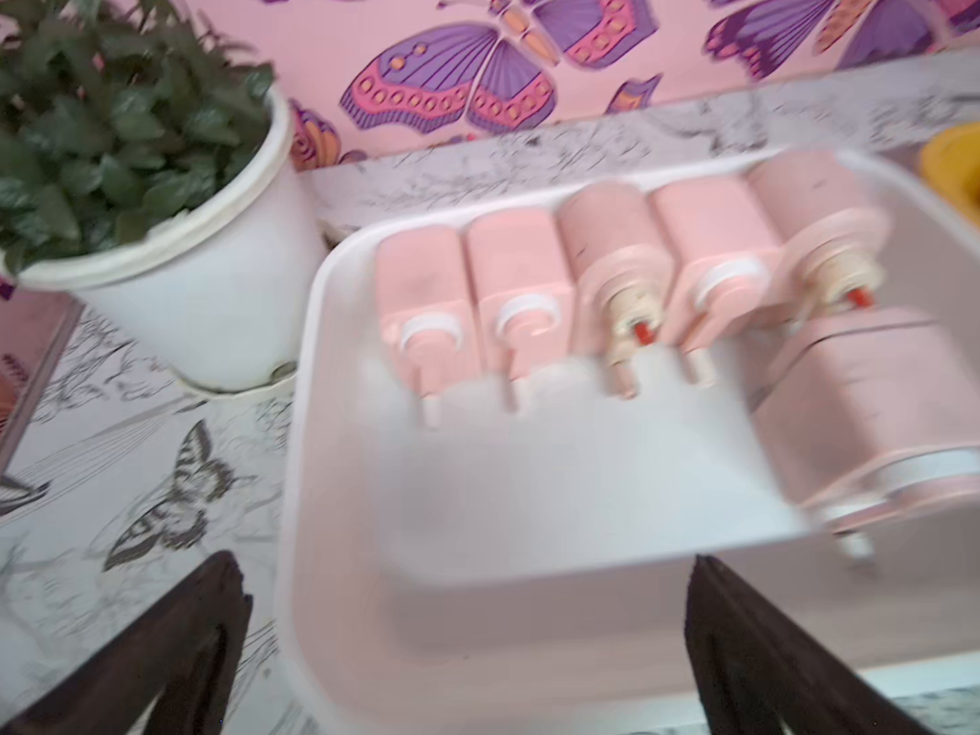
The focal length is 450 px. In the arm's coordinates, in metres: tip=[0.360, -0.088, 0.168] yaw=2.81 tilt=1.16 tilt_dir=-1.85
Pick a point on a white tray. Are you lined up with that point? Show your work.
White tray: pixel (489, 548)
Spot straight below the gripper: (504, 655)
Offset right in the picture ~ -0.005 m
Offset up in the picture ~ 0.044 m
Picture right, in the arm's axes = (cos(yaw), sin(yaw)) = (cos(2.81), sin(2.81)) = (-0.946, 0.326)
Picture up, in the arm's axes = (-sin(yaw), cos(yaw)) = (-0.326, -0.946)
Move = offset right * picture right + offset up * picture up = -0.005 * (-0.946, 0.326) + 0.044 * (-0.326, -0.946) = (-0.010, -0.043) m
Goal = tip + move = (0.360, -0.088) + (-0.010, -0.043) = (0.350, -0.131) m
Length of the move = sqrt((-0.010)**2 + (-0.043)**2) = 0.044 m
Lined up (within 0.02 m)? 0.044 >= 0.02, so no
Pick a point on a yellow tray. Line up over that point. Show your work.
Yellow tray: pixel (978, 158)
Spot straight below the gripper: (504, 655)
Offset right in the picture ~ 0.311 m
Offset up in the picture ~ 0.231 m
Picture right, in the arm's axes = (cos(yaw), sin(yaw)) = (cos(2.81), sin(2.81)) = (-0.946, 0.326)
Picture up, in the arm's axes = (-sin(yaw), cos(yaw)) = (-0.326, -0.946)
Move = offset right * picture right + offset up * picture up = 0.311 * (-0.946, 0.326) + 0.231 * (-0.326, -0.946) = (-0.370, -0.117) m
Goal = tip + move = (0.360, -0.088) + (-0.370, -0.117) = (-0.010, -0.205) m
Length of the move = sqrt((-0.370)**2 + (-0.117)**2) = 0.388 m
Lined up before the move (within 0.02 m)? 0.388 >= 0.02, so no
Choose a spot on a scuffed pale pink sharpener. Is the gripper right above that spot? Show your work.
Scuffed pale pink sharpener: pixel (422, 285)
Spot straight below the gripper: (504, 655)
Offset right in the picture ~ -0.033 m
Offset up in the picture ~ 0.151 m
Picture right, in the arm's axes = (cos(yaw), sin(yaw)) = (cos(2.81), sin(2.81)) = (-0.946, 0.326)
Picture up, in the arm's axes = (-sin(yaw), cos(yaw)) = (-0.326, -0.946)
Move = offset right * picture right + offset up * picture up = -0.033 * (-0.946, 0.326) + 0.151 * (-0.326, -0.946) = (-0.018, -0.154) m
Goal = tip + move = (0.360, -0.088) + (-0.018, -0.154) = (0.342, -0.242) m
Length of the move = sqrt((-0.018)**2 + (-0.154)**2) = 0.155 m
Lined up (within 0.02 m)? 0.155 >= 0.02, so no
